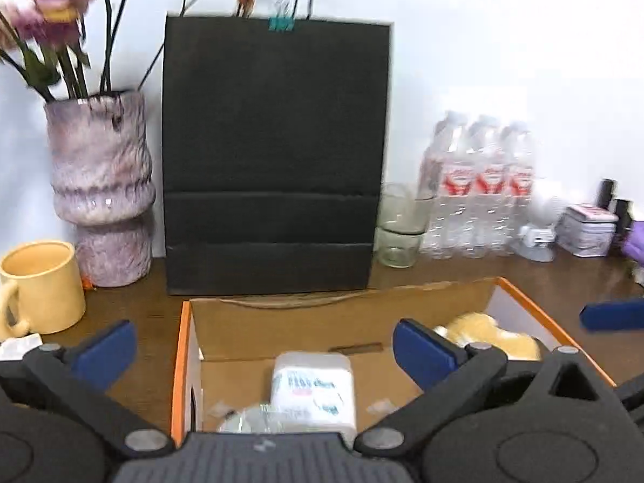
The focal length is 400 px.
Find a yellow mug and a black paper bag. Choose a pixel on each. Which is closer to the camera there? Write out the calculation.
Yellow mug: at (41, 281), depth ≈ 36.5 cm
Black paper bag: at (275, 118), depth ≈ 42.3 cm
Compare the depths: 36.5 < 42.3
Closer to the camera: yellow mug
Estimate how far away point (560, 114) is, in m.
0.552
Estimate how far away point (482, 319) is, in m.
0.336
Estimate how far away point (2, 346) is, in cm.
32.2
